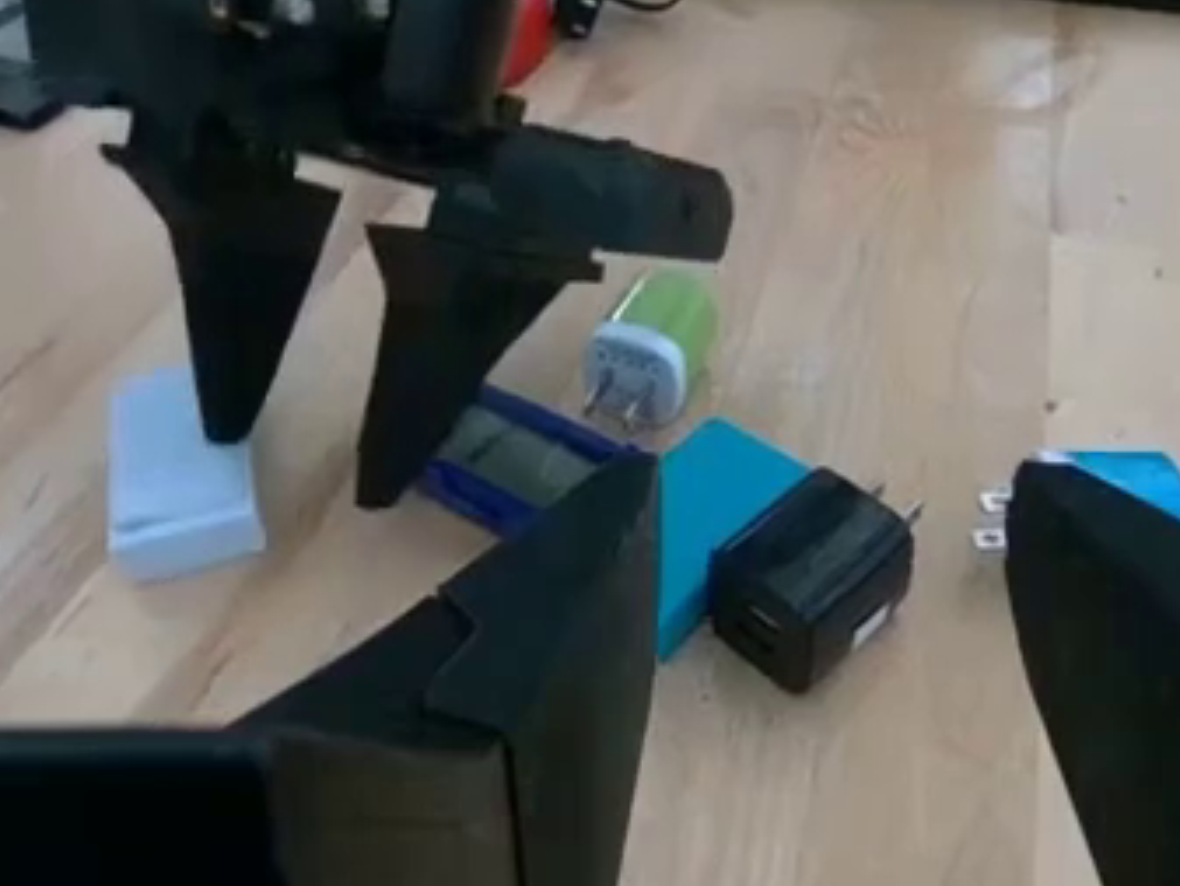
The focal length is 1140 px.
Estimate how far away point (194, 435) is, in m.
0.306
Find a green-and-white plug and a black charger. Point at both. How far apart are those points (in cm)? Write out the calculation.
Green-and-white plug: at (642, 351), depth ≈ 31.4 cm
Black charger: at (814, 583), depth ≈ 25.0 cm
Offset across the image ≈ 6.4 cm
Depth offset = 31.4 - 25.0 = 6.4 cm
Straight-line distance = sqrt(offset across the image^2 + depth offset^2) = sqrt(6.4^2 + 6.4^2) = 9.1 cm
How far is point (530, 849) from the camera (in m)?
0.063
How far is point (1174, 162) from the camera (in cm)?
44.9
